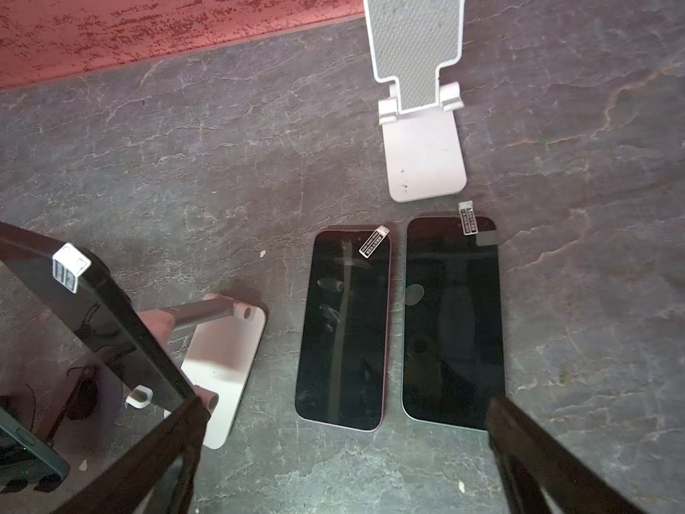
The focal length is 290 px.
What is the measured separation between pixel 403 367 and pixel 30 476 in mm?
303

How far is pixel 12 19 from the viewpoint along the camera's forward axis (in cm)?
41.3

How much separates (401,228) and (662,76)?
247 millimetres

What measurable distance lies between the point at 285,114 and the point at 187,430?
0.316 m

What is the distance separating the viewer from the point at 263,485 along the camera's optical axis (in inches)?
8.89

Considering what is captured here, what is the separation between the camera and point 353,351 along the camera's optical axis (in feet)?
0.761

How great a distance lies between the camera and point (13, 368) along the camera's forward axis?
317 mm

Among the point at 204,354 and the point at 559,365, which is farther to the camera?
the point at 204,354

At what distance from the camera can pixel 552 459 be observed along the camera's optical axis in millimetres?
68

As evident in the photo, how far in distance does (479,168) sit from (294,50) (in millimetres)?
267

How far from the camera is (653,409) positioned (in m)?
0.185

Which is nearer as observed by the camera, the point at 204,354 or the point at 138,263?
the point at 204,354

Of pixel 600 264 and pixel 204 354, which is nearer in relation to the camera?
pixel 600 264

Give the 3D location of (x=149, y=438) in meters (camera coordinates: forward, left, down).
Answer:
(0.077, 0.051, 0.045)

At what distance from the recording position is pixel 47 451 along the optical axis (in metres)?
0.218

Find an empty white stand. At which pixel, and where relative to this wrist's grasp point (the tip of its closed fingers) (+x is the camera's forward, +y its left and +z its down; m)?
(423, 147), offset (0.173, -0.075, -0.144)

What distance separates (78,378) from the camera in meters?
0.274

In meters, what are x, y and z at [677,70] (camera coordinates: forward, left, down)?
(0.240, -0.281, -0.146)
